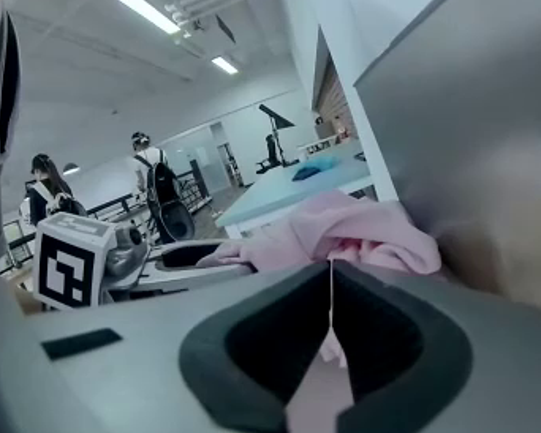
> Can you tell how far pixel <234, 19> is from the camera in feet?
9.4
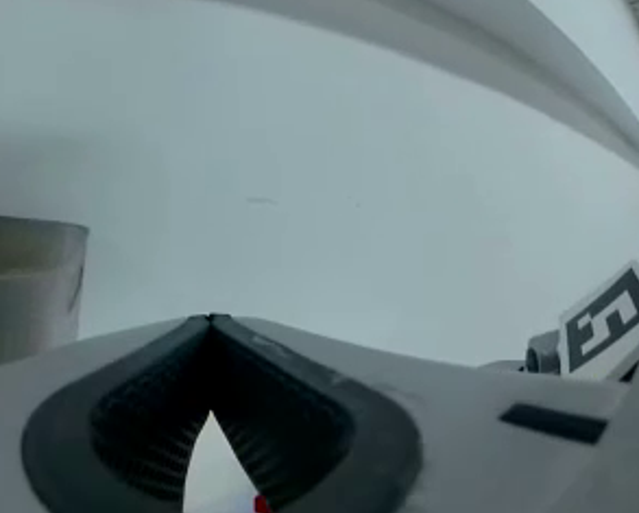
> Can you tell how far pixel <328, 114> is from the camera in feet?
1.5
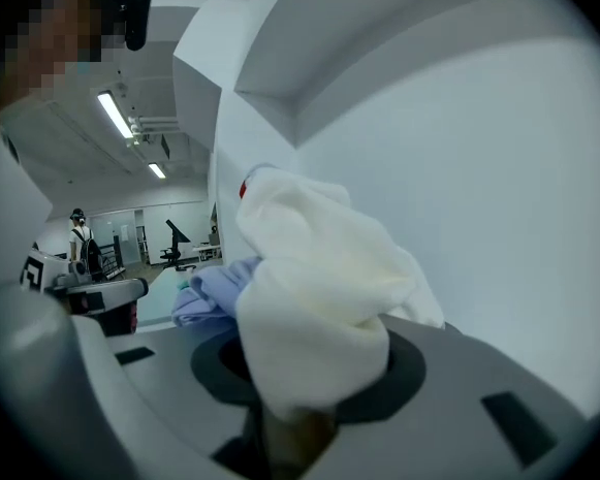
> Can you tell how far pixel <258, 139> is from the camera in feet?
1.0
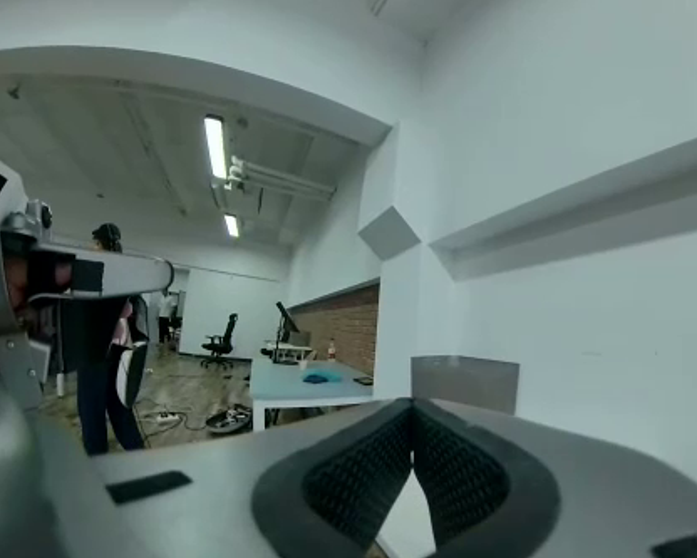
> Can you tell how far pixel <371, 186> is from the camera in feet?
4.2
